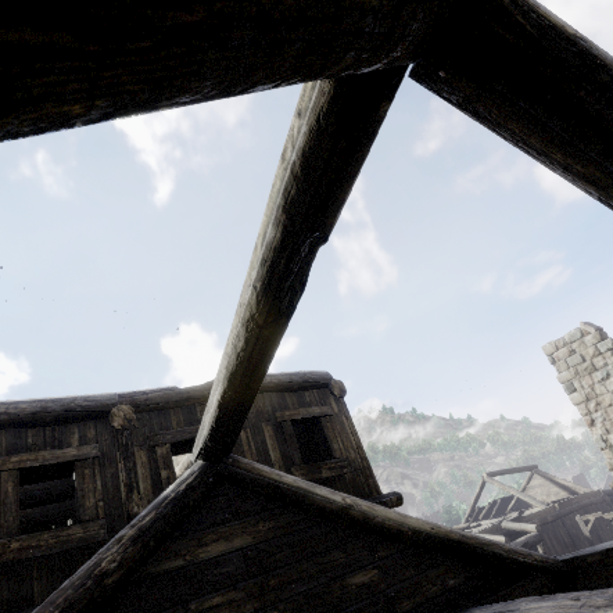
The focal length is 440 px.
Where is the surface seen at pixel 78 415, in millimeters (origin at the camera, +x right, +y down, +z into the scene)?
(-3625, 1762, 7150)

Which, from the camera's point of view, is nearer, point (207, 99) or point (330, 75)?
point (207, 99)

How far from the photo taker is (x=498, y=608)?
4222 mm

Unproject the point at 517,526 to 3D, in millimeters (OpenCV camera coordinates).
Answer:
(11824, 12311, 23394)

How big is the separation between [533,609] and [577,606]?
459 mm

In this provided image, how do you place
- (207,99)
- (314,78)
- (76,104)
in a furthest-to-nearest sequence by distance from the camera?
(314,78) > (207,99) > (76,104)

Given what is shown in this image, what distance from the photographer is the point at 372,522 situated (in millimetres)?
5186

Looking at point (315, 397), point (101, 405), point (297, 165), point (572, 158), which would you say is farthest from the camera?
point (315, 397)

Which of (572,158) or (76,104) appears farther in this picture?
(572,158)

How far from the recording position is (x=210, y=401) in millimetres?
4375

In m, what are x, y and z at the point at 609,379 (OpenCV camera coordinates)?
(10.42, 2.53, 14.61)

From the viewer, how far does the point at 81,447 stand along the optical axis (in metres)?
6.85

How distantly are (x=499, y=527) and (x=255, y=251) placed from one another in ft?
90.6

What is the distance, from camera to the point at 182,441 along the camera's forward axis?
25.0 ft

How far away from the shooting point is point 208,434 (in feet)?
15.6

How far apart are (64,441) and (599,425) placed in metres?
16.1

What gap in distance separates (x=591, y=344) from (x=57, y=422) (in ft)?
53.1

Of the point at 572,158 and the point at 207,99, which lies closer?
the point at 207,99

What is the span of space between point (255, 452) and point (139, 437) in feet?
6.67

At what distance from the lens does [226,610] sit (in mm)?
4148

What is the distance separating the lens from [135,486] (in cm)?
687

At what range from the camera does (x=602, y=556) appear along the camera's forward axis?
5.27 m

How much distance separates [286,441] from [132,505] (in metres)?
2.89
